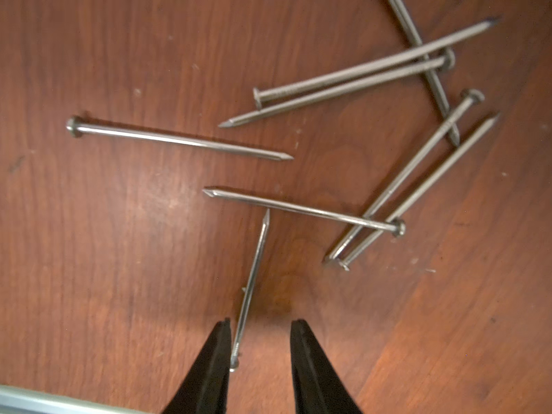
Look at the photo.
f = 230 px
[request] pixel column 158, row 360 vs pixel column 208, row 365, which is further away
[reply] pixel column 158, row 360
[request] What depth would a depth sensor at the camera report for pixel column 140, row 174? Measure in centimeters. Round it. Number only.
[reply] 8
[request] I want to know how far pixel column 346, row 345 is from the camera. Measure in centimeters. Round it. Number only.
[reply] 11
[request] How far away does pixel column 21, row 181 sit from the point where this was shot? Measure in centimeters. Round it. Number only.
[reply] 8
